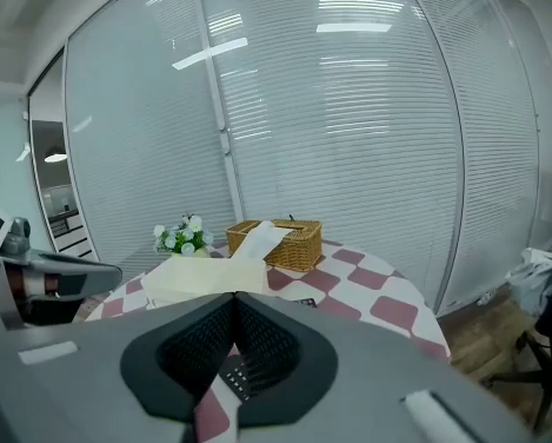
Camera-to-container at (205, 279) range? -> 318 mm
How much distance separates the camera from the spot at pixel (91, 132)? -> 594 mm
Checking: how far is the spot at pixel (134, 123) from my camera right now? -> 603 mm
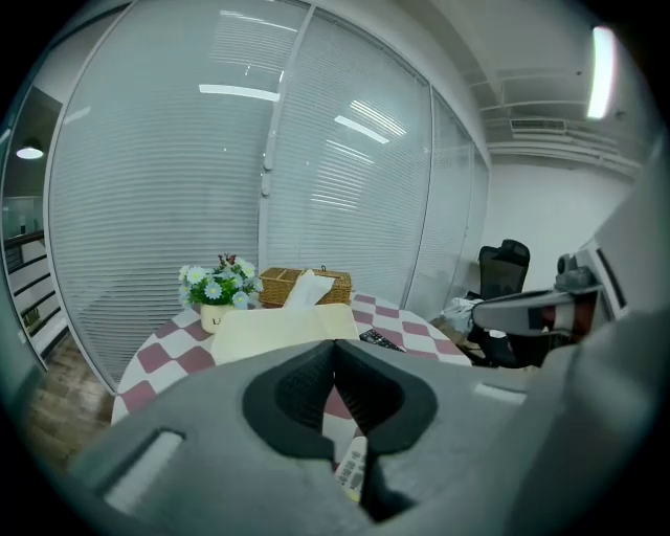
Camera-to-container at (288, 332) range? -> 236 mm
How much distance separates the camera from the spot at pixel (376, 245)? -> 905 mm
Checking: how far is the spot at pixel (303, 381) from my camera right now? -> 66 mm
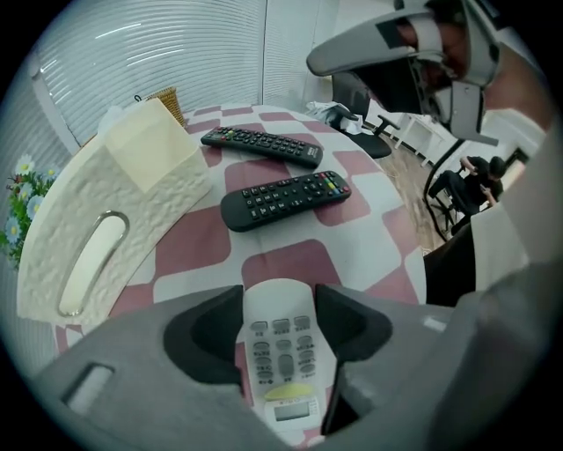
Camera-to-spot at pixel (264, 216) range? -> 120 mm
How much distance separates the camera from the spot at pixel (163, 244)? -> 112 mm
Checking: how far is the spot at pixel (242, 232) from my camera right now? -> 127 mm
